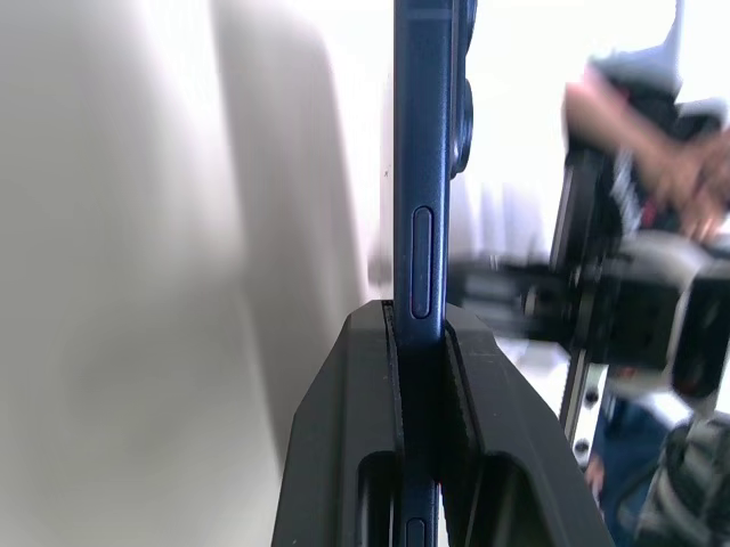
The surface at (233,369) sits 118 mm from the camera.
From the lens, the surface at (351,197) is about 161 mm away.
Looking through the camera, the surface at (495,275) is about 172 mm away.
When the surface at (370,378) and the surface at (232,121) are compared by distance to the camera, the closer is the surface at (370,378).
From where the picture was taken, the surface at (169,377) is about 102 mm away.
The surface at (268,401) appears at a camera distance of 128 mm.
